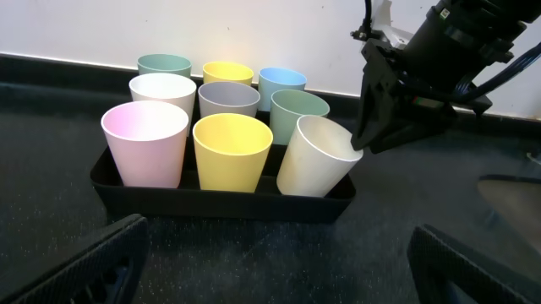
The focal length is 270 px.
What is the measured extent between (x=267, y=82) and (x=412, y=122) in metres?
0.239

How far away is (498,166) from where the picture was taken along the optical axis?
475mm

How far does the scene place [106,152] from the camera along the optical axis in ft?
0.919

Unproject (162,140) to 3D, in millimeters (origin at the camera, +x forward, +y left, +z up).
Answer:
(240, 89, 11)

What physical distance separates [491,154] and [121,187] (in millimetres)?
617

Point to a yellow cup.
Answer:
(232,152)

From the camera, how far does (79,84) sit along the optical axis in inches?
17.31

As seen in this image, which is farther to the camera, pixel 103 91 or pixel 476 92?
pixel 103 91

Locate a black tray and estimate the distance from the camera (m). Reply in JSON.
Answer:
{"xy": [221, 205], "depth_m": 0.271}

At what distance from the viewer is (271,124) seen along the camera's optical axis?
35.3cm

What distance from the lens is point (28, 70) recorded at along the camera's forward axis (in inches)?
16.53

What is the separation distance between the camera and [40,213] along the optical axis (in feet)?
0.836

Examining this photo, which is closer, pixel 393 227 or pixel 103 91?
pixel 393 227

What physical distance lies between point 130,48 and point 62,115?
141 mm

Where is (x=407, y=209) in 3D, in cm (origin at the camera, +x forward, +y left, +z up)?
(34.2, -17.9, -7.2)

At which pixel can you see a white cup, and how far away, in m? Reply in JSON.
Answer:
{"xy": [314, 159], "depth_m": 0.253}

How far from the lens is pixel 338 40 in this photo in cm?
44.7

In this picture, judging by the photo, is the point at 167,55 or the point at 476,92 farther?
the point at 167,55

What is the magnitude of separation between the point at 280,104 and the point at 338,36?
17.5 centimetres

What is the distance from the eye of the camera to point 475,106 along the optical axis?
0.201 meters
